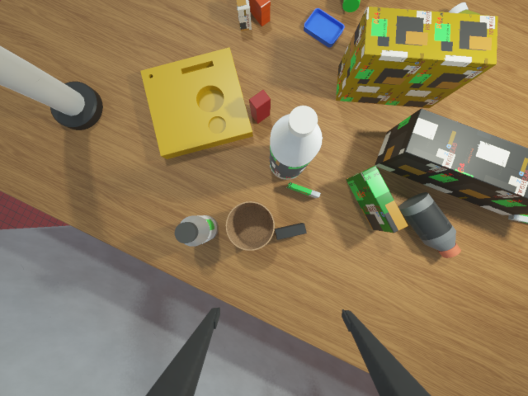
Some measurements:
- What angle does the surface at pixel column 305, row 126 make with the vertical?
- 90 deg.
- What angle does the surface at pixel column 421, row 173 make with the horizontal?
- 90 deg.
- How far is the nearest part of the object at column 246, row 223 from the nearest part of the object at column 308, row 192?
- 6 cm.
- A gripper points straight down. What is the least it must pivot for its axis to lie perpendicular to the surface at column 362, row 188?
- 90 deg.
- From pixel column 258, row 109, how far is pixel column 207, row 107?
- 11 cm.
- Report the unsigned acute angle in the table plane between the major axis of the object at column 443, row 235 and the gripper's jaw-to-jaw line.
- 55 deg.
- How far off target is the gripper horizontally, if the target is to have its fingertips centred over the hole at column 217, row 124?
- 25 cm.
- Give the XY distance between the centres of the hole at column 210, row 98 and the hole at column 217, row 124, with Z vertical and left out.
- 5 cm.
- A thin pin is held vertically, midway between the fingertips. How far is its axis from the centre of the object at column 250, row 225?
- 6 cm.
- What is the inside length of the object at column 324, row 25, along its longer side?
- 7 cm.
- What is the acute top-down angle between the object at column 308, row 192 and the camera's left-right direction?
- 20 deg.
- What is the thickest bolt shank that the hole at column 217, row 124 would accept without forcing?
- 3 cm.
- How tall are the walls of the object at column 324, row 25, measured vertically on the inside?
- 1 cm.
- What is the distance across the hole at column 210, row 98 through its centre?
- 5 cm.
